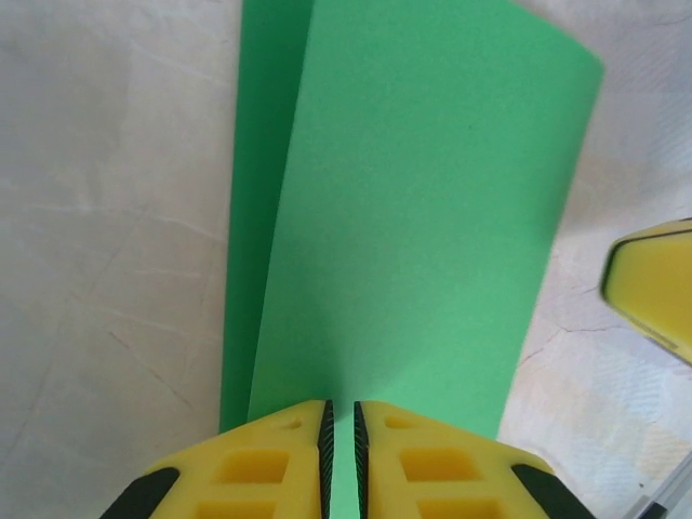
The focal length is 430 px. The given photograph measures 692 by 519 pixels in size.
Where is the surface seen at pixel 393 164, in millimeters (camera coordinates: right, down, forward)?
(10, -18, 81)

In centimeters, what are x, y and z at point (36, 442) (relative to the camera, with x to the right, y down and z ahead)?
(-5.0, 3.0, 6.9)

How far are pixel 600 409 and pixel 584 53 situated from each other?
192mm

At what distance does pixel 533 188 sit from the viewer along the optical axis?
11.9 cm

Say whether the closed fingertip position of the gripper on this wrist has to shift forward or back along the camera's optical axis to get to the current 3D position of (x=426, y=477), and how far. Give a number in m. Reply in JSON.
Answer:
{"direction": "back", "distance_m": 0.022}

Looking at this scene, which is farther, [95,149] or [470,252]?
[470,252]

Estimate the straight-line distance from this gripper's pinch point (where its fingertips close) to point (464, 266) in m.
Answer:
0.048

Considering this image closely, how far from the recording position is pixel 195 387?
0.271 feet

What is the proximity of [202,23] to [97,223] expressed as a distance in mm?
35

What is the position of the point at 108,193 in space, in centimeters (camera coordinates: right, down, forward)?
(-3.5, -1.0, 6.4)

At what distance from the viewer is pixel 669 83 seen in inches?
6.34

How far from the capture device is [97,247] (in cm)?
6.5

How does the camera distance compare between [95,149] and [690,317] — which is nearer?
[95,149]

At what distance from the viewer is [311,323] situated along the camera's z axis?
83 millimetres

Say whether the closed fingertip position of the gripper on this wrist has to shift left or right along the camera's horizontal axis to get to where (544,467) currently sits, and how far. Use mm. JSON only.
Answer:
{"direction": "right", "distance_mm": 30}

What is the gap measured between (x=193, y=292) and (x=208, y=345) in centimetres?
1.2

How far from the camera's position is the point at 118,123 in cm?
6.2

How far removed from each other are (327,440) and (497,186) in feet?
0.237

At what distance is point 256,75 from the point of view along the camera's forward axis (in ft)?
0.227

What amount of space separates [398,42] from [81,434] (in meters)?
0.087

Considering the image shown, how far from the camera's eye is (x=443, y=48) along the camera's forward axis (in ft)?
0.263

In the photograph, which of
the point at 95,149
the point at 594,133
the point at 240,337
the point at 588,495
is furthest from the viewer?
the point at 588,495

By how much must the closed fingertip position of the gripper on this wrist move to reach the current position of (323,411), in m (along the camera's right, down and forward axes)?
(-0.004, -0.006, -0.010)

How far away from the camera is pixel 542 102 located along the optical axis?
4.21 inches

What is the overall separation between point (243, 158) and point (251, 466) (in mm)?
52

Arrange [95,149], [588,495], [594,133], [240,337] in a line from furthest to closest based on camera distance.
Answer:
1. [588,495]
2. [594,133]
3. [240,337]
4. [95,149]

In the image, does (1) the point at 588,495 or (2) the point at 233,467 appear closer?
(2) the point at 233,467
